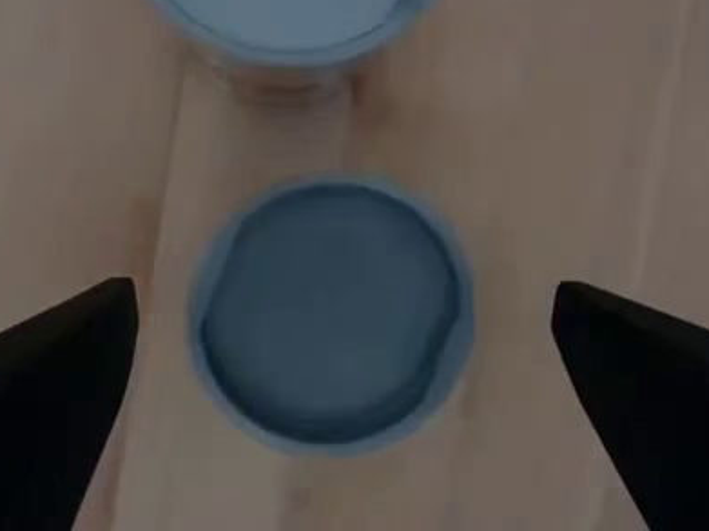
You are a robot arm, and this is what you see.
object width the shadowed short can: 6.9 cm.
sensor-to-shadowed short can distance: 14.5 cm.
